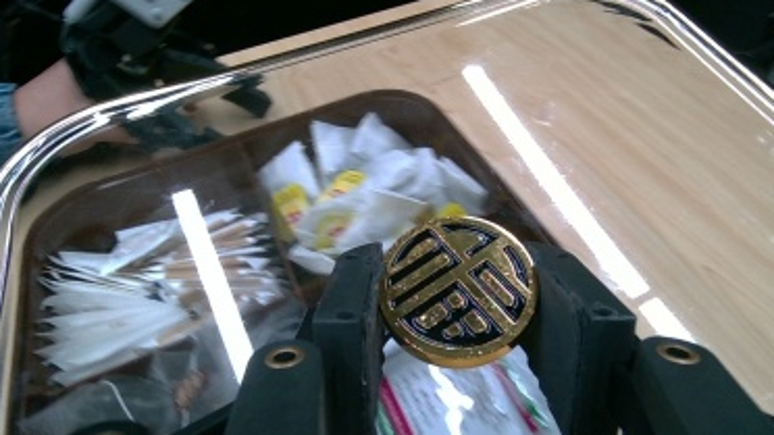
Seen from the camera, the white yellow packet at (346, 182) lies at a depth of twenty-eight centimetres.
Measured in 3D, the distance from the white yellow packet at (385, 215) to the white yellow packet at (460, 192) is five centimetres.
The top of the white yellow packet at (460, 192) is five centimetres above the tabletop.
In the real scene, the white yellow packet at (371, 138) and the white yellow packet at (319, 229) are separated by nine centimetres, point to point.
